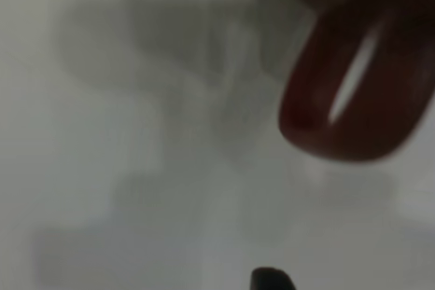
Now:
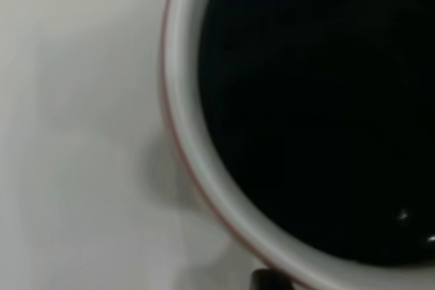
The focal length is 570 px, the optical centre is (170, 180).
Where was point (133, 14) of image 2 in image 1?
out of view
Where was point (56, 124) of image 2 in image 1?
out of view
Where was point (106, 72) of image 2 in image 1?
out of view
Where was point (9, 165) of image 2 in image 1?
out of view
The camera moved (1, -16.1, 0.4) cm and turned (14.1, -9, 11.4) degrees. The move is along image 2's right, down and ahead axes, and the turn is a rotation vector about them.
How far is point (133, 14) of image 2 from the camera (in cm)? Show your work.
Match in image 1: out of view, so can't triangulate
Depth ≈ 18.8 cm
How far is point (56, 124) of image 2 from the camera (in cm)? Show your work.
Match in image 1: out of view, so can't triangulate
Depth ≈ 19.2 cm
